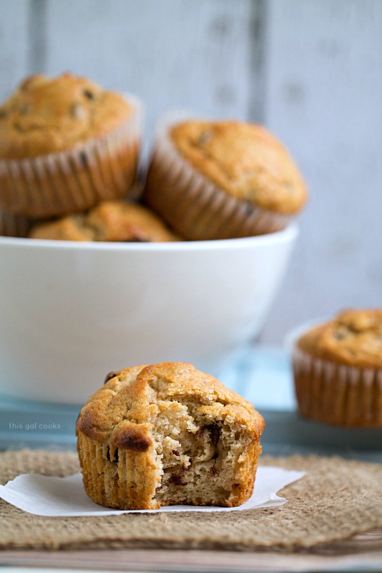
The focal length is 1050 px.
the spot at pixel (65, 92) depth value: 508 mm
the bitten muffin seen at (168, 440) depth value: 380 mm
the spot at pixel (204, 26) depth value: 681 mm
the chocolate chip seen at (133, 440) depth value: 367 mm
